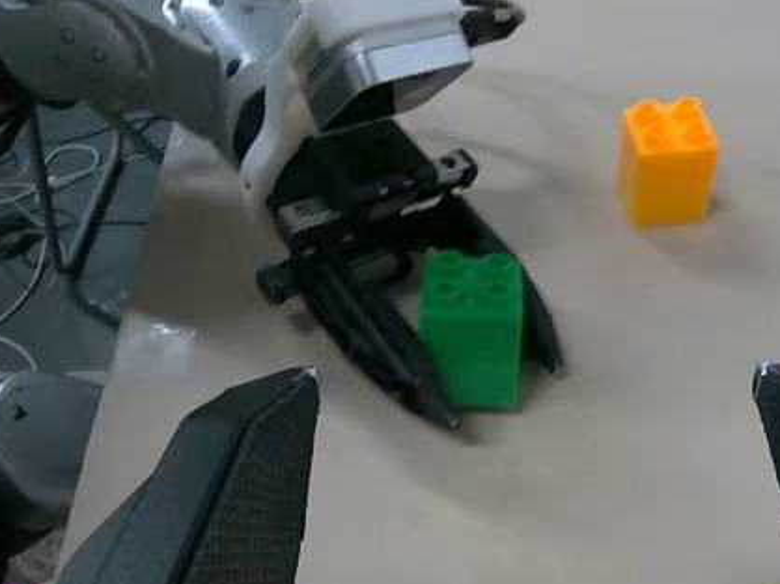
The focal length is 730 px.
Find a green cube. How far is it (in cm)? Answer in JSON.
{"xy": [471, 299], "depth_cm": 21.8}
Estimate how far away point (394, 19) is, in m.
0.207
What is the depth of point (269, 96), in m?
0.228
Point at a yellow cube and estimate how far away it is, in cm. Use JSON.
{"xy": [670, 144], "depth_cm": 25.9}
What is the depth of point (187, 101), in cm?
26.3
